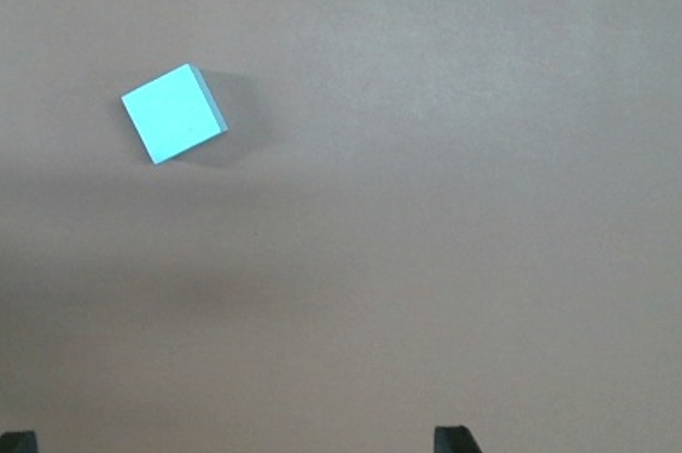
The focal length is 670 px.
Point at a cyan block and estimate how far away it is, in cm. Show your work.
Pixel: (179, 114)
Edges: (137, 132), (212, 95)
Apparent size = sqrt((212 - 137)^2 + (132 - 95)^2) = 84 px
True size: about 6.4 cm
Distance = focal length * true size / apparent size = 670 * 6.4 / 84 = 51.0 cm
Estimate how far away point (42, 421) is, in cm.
61.9
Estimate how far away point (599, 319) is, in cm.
58.7
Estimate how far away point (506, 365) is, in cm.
59.5
